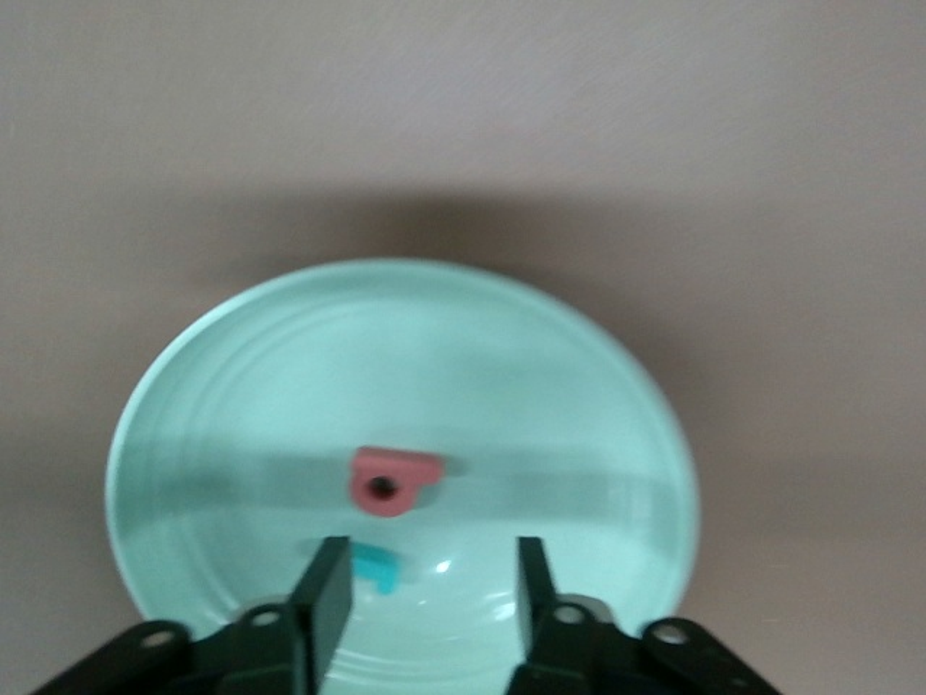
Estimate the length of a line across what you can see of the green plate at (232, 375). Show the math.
Physical span ≈ 19.1 cm
Edge pixels: (106, 477), (695, 477)
Apparent span = 695 − 106 = 589 px
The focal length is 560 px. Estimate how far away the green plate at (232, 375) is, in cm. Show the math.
Depth = focal length × physical span / apparent span = 560 × 19.1 / 589 = 18.2 cm
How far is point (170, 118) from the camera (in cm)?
17.0
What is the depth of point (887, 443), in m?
0.207
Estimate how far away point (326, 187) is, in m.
0.177
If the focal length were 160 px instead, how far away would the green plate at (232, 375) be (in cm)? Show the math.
Depth = focal length × physical span / apparent span = 160 × 19.1 / 589 = 5.2 cm
